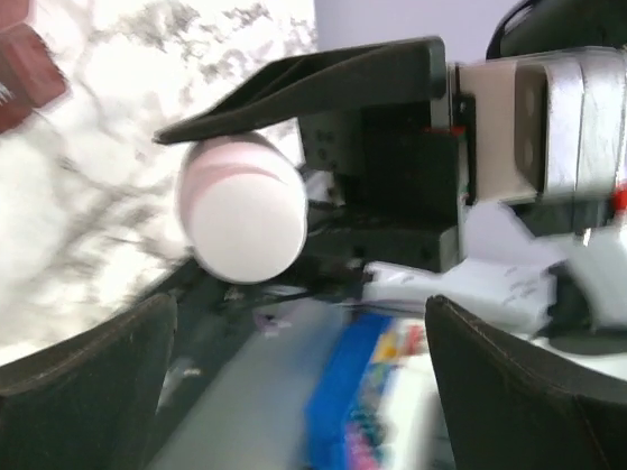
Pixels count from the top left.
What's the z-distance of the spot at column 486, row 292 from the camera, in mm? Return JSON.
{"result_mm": 470}
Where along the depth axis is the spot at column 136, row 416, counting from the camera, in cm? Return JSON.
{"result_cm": 11.6}
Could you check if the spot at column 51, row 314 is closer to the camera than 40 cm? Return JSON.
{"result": true}
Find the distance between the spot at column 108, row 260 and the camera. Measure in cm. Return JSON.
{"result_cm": 33.0}
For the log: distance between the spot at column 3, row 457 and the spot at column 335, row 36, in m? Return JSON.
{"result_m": 0.730}
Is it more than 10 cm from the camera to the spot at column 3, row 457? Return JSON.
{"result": false}
